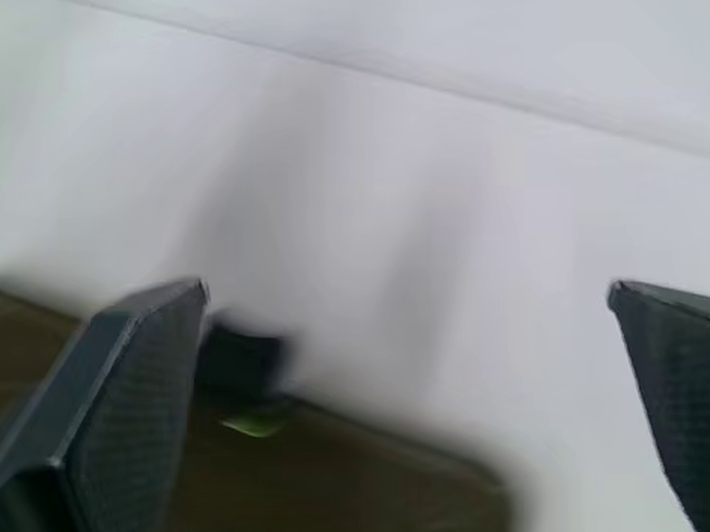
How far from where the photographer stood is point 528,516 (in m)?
0.174

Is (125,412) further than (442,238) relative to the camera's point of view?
No

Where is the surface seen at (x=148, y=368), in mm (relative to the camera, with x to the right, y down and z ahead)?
(-26, 13, 74)

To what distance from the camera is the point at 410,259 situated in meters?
0.219

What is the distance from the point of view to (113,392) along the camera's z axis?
0.211ft

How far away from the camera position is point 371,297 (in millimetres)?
210

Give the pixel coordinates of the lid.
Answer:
[302, 516]

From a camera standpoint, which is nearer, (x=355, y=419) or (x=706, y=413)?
(x=706, y=413)

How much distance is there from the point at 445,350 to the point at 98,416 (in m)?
0.149

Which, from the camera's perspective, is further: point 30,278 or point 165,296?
point 30,278

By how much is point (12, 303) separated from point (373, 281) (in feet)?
0.423

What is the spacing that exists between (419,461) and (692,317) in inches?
4.52

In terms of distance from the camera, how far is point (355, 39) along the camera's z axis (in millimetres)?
270

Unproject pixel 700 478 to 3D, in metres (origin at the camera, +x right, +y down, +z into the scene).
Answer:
(0.045, 0.027, 0.079)

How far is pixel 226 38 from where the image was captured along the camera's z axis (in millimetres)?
269

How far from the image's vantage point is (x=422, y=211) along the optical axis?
230 mm

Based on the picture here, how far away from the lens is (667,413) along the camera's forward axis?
0.087m

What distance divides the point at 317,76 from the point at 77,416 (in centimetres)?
22.5
